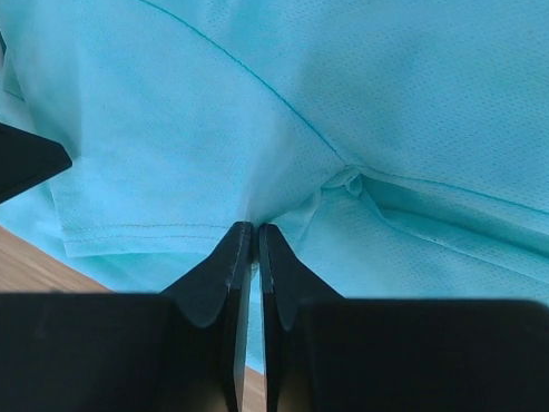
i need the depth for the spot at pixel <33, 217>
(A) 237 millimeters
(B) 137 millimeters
(A) 237 millimeters
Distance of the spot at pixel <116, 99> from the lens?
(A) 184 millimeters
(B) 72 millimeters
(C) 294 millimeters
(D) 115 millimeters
(A) 184 millimeters
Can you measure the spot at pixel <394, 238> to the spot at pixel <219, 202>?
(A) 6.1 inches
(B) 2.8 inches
(B) 2.8 inches
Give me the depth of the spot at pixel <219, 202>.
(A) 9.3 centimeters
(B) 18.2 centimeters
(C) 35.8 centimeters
(B) 18.2 centimeters
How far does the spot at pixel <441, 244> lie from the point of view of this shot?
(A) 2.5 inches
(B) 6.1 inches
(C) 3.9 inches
(B) 6.1 inches
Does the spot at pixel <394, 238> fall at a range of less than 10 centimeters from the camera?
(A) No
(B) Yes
(A) No
